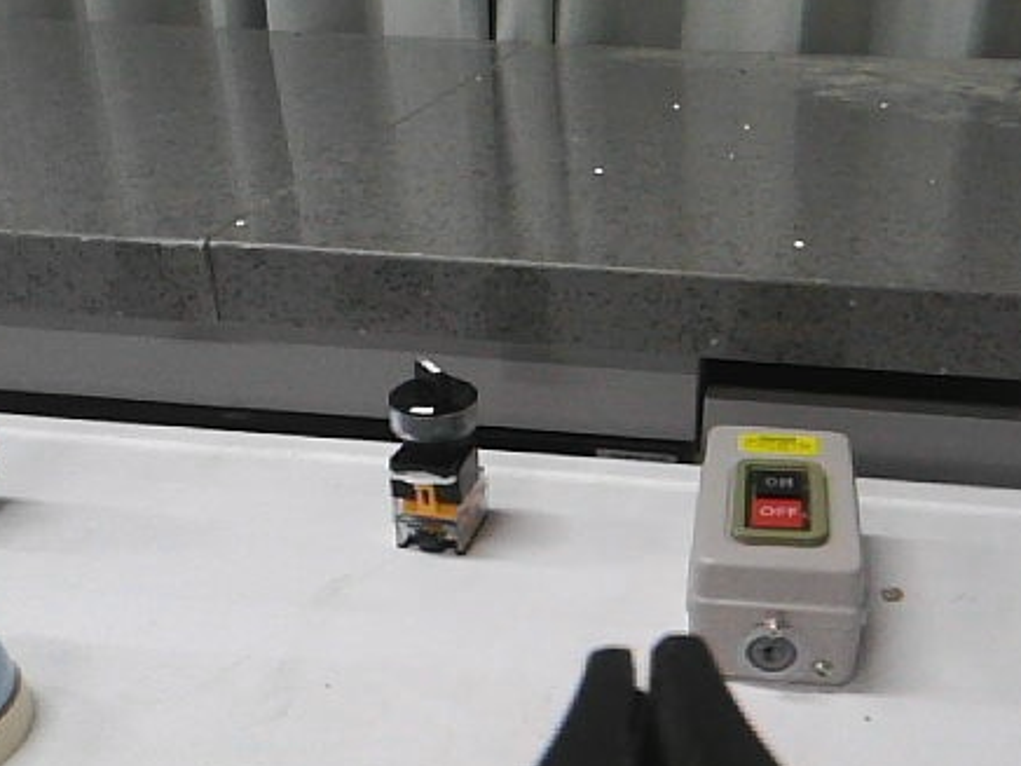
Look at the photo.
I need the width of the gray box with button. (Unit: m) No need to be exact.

about 0.06 m

